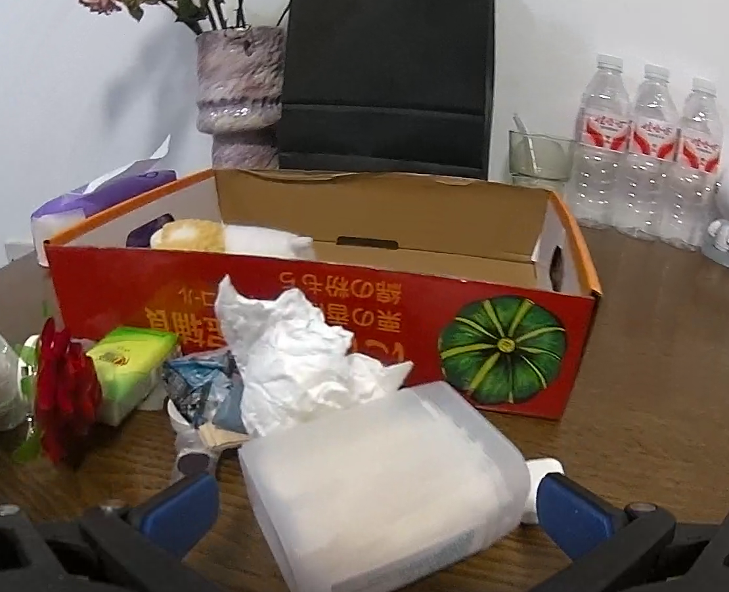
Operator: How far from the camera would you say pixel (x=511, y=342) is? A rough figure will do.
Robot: About 8 inches from the camera.
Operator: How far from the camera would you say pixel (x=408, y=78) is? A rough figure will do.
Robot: About 21 inches from the camera.
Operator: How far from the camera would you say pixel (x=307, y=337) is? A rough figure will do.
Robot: About 7 inches from the camera.
